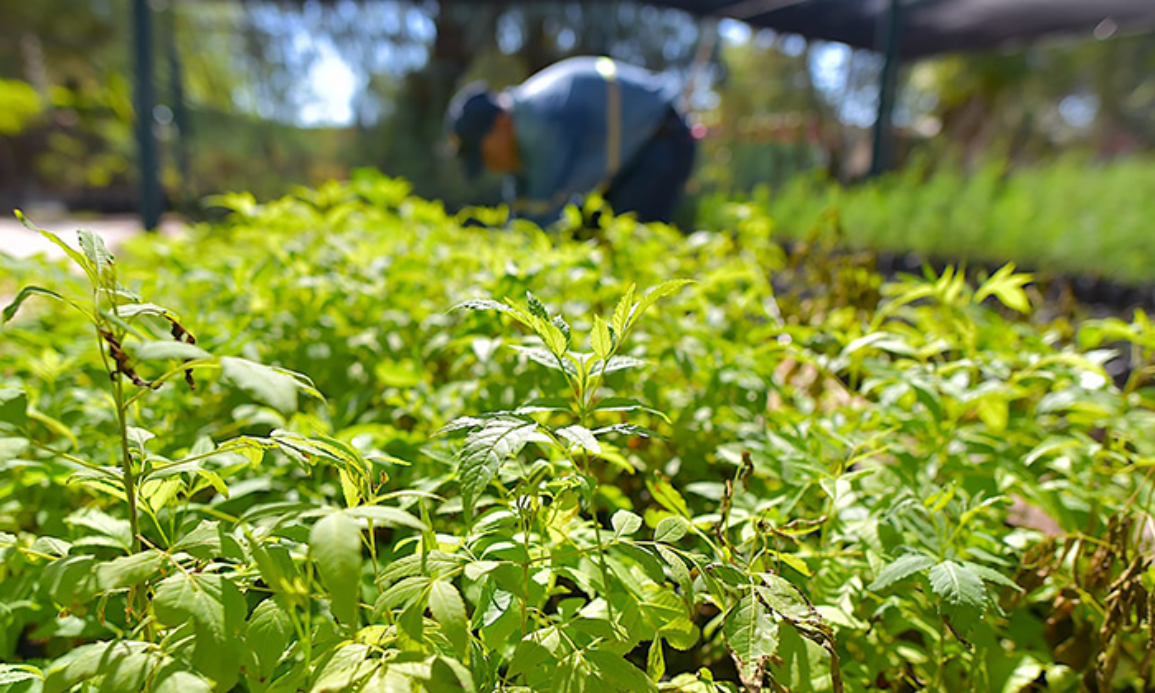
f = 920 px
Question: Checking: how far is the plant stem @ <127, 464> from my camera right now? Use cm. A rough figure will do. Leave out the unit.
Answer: 59

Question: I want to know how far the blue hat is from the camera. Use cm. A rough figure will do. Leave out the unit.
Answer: 267

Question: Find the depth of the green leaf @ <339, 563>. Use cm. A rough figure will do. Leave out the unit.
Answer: 53

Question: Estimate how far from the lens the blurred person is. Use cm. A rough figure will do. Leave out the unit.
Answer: 261

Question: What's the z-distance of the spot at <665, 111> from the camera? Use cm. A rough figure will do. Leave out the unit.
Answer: 268

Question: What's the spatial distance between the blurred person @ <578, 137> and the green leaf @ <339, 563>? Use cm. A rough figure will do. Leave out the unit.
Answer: 220

